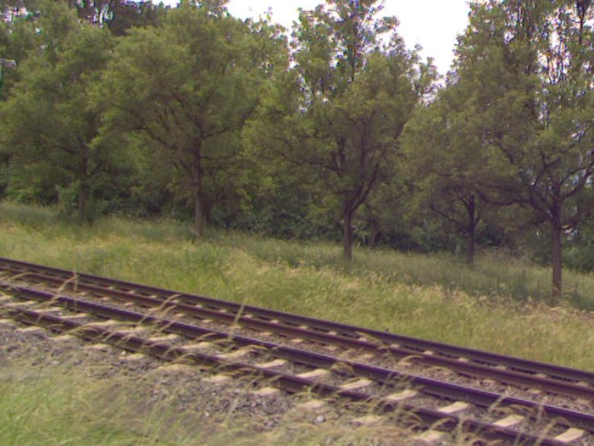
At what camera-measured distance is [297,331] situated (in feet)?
41.9

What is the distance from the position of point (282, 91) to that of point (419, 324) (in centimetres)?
1257

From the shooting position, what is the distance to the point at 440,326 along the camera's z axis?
56.8ft

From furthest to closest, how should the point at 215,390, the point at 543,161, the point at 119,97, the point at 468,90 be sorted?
the point at 119,97 > the point at 468,90 > the point at 543,161 > the point at 215,390

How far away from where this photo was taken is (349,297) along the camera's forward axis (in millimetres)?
19348

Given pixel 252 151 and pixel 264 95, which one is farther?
pixel 264 95

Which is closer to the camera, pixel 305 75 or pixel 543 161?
pixel 543 161

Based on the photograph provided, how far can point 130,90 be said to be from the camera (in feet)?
105

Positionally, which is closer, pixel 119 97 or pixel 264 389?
pixel 264 389

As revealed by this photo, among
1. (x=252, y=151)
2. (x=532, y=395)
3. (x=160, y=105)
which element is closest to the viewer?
(x=532, y=395)

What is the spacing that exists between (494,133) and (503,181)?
4.10ft

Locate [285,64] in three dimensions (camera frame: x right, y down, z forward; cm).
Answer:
(-25, -470, 2663)

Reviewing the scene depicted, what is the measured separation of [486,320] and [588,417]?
31.5ft

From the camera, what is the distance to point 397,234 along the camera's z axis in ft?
174

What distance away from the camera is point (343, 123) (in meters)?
25.4

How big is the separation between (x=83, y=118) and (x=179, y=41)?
617 centimetres

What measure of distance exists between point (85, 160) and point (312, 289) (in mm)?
20850

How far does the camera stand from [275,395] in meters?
8.16

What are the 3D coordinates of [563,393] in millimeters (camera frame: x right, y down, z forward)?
(3220, 1988, 9700)

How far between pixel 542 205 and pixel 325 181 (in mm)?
6710

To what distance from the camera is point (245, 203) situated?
42.3 metres

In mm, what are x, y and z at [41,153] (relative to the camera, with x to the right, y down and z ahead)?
(-10300, -2700, 37739)

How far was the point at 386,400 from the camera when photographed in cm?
760
